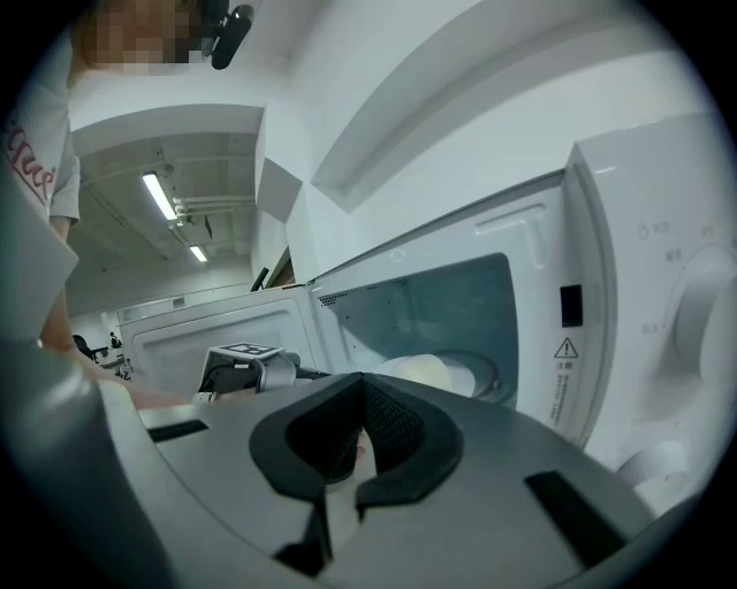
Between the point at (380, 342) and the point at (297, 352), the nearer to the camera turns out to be the point at (297, 352).
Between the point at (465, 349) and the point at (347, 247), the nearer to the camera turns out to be the point at (465, 349).
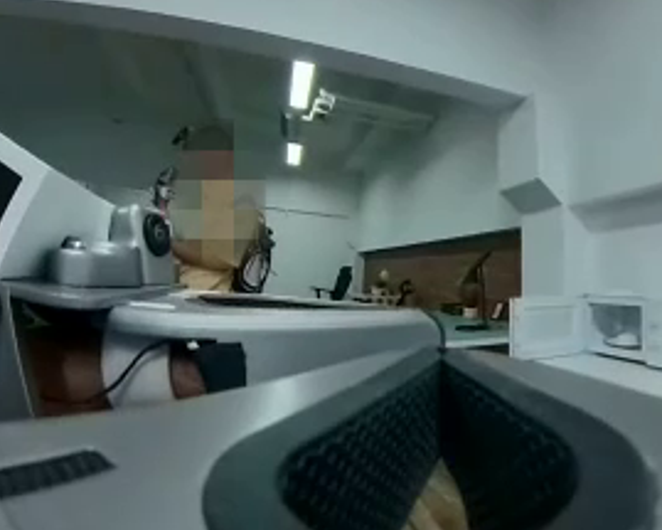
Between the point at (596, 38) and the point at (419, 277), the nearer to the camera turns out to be the point at (596, 38).
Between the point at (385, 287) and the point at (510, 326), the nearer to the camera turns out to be the point at (510, 326).
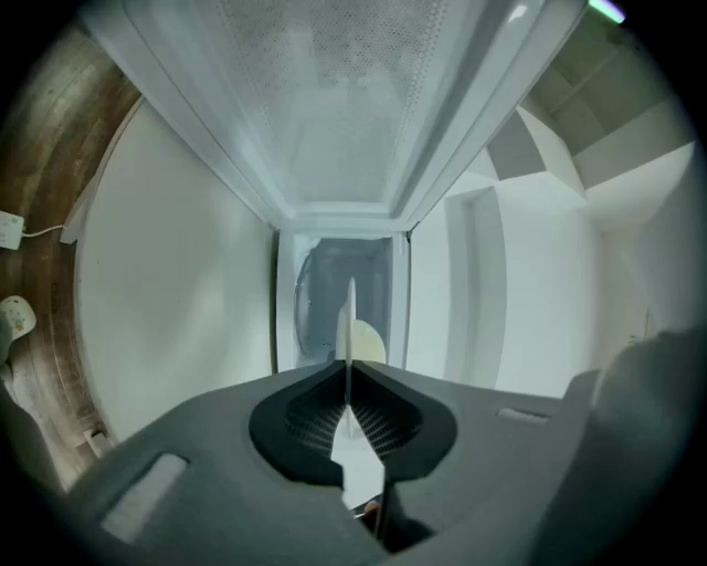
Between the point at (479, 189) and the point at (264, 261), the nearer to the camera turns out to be the point at (264, 261).
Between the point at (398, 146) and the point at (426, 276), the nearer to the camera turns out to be the point at (398, 146).
